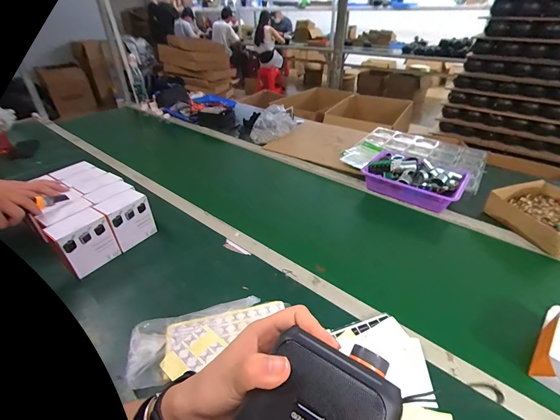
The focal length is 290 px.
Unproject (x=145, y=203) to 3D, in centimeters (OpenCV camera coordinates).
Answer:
(-33.3, -1.5, 71.2)

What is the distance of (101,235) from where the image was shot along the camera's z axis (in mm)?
640

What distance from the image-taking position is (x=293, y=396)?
177 millimetres

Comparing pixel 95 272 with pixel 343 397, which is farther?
pixel 95 272

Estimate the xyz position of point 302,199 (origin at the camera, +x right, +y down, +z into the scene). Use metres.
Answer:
(0.088, -0.042, 1.117)

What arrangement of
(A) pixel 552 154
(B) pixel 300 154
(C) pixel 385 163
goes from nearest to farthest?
(C) pixel 385 163, (B) pixel 300 154, (A) pixel 552 154

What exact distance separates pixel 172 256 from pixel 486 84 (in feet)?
7.276

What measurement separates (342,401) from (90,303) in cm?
58.6

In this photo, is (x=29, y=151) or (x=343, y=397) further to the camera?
(x=29, y=151)

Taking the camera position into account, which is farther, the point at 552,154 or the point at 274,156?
the point at 552,154

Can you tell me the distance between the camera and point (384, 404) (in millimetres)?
166

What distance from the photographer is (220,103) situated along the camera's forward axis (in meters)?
1.681

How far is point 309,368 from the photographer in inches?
7.23

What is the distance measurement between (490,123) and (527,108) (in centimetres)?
19.9

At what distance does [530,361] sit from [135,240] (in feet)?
2.731

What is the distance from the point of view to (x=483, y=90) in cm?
191.3

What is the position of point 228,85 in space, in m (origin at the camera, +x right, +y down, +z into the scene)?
(-0.454, -1.102, 2.543)

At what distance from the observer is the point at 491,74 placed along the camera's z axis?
1.853m

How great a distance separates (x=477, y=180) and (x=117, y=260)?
106.7 centimetres

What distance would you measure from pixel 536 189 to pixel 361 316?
690 mm

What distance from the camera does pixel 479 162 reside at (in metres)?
1.047

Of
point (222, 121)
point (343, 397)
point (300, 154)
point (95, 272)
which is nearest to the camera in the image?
point (343, 397)

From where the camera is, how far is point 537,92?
5.830 feet
